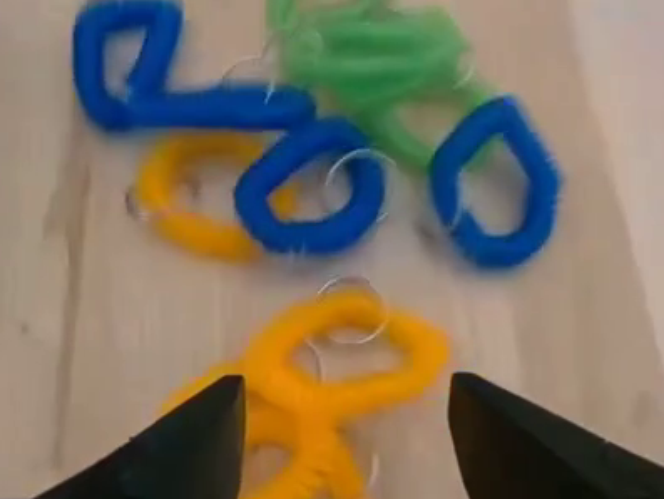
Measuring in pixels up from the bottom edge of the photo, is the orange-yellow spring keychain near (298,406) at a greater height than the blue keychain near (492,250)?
no
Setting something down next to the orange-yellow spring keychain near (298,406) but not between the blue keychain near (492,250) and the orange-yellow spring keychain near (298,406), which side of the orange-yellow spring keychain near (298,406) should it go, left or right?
left
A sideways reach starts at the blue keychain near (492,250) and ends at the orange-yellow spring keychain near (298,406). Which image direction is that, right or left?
left
